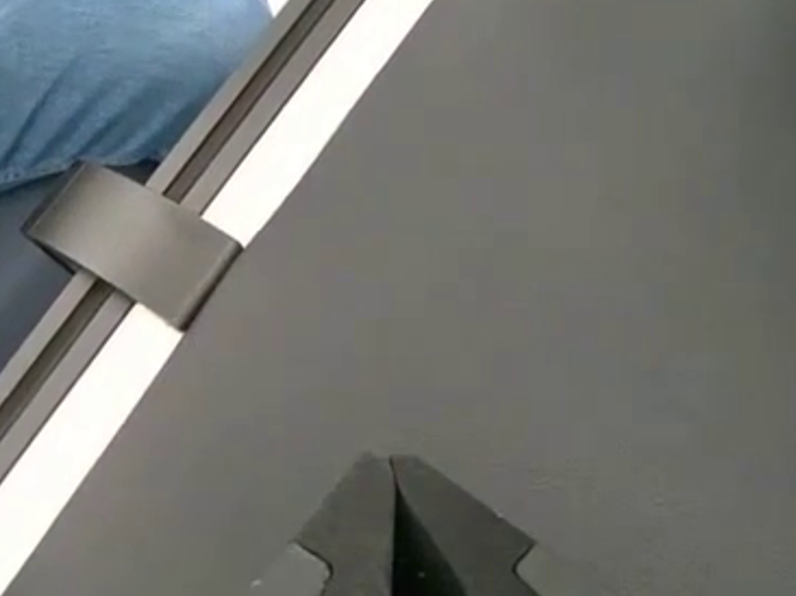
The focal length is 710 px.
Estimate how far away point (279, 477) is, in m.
0.150
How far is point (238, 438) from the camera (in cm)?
15.5
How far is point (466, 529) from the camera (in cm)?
7.9
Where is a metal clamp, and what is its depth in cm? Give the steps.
Pixel: (135, 244)
Edge pixels: (106, 283), (159, 193)
Apparent size = sqrt((159 - 106)^2 + (283 - 193)^2) = 104 px
Actual size ≈ 2.5 cm
Distance = focal length * actual size / apparent size = 710 * 2.5 / 104 = 17.1 cm
